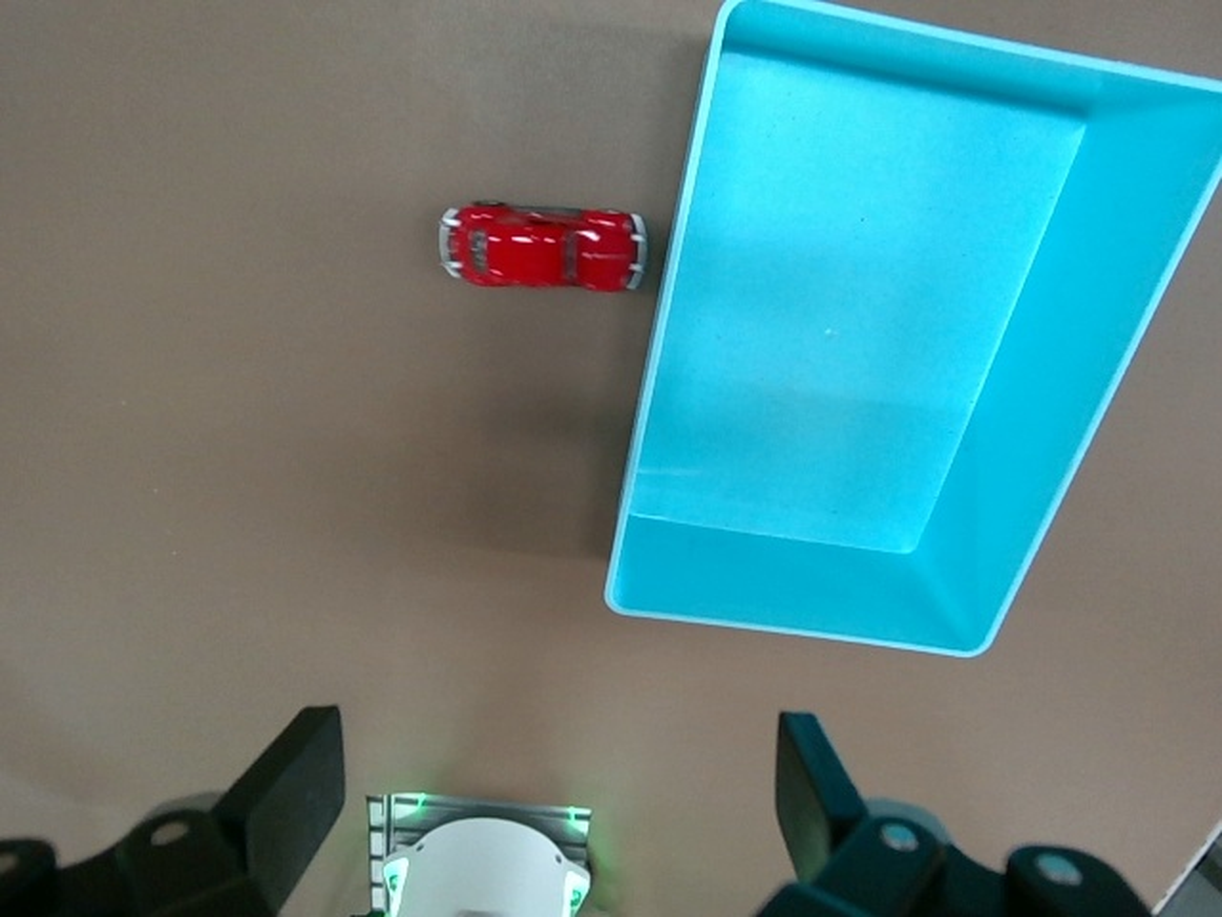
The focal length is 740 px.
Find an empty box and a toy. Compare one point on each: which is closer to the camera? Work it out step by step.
Empty box: at (860, 287), depth: about 45.4 cm
Toy: at (543, 249), depth: about 40.7 cm
Comparison: 40.7 < 45.4
Answer: toy
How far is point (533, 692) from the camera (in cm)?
59.3
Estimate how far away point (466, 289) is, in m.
0.45
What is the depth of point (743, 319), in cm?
46.3
